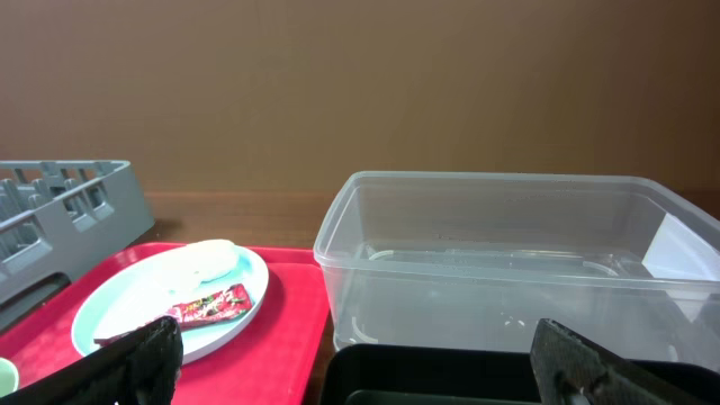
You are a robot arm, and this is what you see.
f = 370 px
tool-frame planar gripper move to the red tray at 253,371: Left by 8.7 centimetres; down by 18.4 centimetres
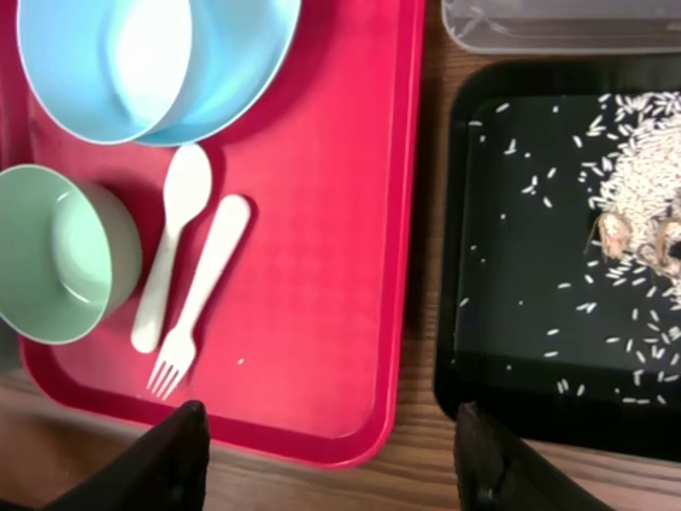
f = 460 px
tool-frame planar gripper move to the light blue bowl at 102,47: Left by 15.2 centimetres; up by 7.0 centimetres
